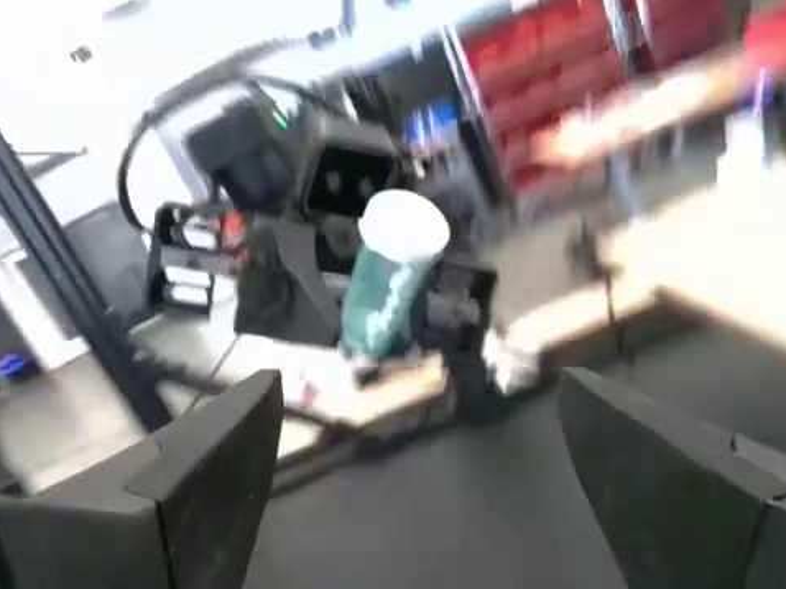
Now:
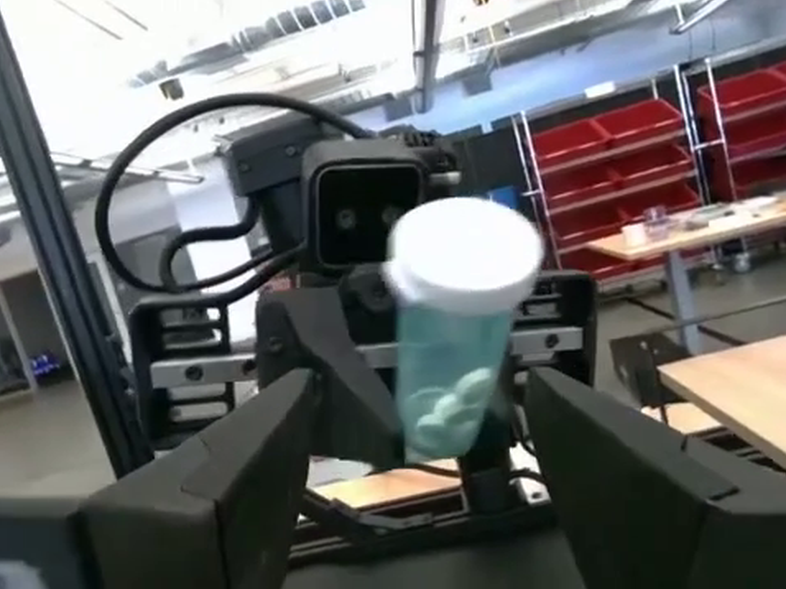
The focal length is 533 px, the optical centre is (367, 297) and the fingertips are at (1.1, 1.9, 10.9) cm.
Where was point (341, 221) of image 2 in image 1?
[329, 178]
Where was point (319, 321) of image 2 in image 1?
[295, 248]
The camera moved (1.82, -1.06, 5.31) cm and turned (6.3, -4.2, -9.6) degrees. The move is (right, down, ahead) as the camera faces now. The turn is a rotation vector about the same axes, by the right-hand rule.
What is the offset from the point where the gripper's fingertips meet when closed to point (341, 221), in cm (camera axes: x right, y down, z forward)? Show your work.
Same point in image 1: (329, 178)
Lens distortion: small
Corrected for the turn = (329, 178) rotated by (-6.3, 4.2, 9.6) degrees = (383, 237)
Parallax in x = 383 − 341 = 42 px
Pixels from centre = 383 − 367 = 16 px
Depth = (focal length × move right − pixels from centre × move ahead) / parallax = (533 × 1.82 − 16 × 5.31) / 42 = (970.06 − 84.96) / 42 = 885.1 / 42 = 21.1 cm
Right of the camera = (x − centre x) × depth / focal length = (341 − 367) × 21.1 / 533 = -1.0 cm
Down from the camera = (y − centre y) × depth / focal length = (221 − 297) × 21.1 / 533 = -3.0 cm
From the fingertips = (right, down, depth) − fingertips = (-1.0, -3.0, 21.1) − (1.1, 1.9, 10.9) = (-2.1, -4.9, 10.2) cm
Would the fingertips close on that exact spot? no
